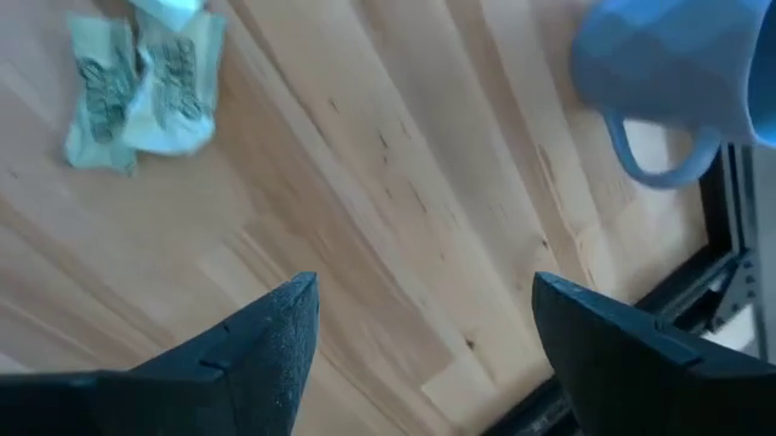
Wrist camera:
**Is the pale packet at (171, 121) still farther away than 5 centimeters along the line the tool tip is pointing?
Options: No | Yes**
Yes

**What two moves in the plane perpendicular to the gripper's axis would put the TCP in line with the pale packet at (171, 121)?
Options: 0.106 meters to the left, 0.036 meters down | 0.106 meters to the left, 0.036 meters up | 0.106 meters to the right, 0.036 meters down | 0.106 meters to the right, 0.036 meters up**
0.106 meters to the left, 0.036 meters up

